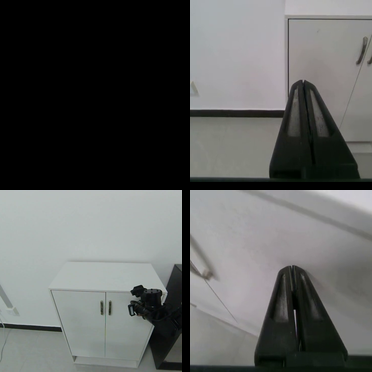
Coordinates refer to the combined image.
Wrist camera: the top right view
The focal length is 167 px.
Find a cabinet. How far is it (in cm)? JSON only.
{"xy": [331, 66], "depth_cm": 57.9}
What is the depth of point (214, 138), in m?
1.088
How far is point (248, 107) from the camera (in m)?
1.152
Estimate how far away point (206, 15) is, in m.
0.745
